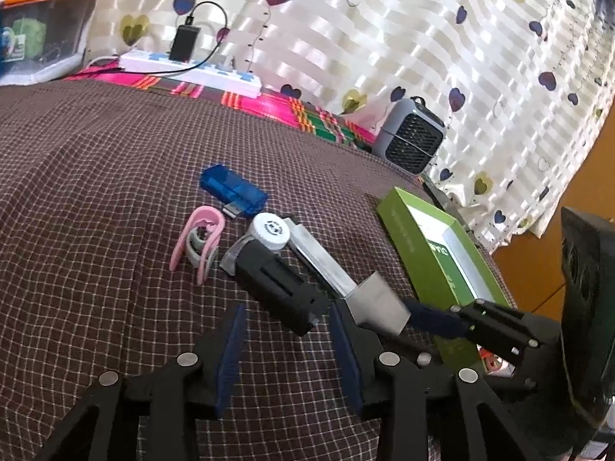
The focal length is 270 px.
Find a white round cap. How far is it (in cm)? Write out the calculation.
Location: (268, 227)
Endpoints: (253, 219), (287, 242)
Span in pixels = sqrt((287 - 253)**2 + (242 - 219)**2) = 41 px
True span ~ 2.7 cm
Distance from the camera = focal length * true span / span in pixels = 270 * 2.7 / 41 = 17.8 cm
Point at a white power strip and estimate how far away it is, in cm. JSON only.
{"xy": [138, 61], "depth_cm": 31.8}
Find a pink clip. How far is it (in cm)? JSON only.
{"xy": [209, 218], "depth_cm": 16.5}
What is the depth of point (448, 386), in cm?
6.5
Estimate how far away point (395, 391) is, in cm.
6.2
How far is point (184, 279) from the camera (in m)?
0.14
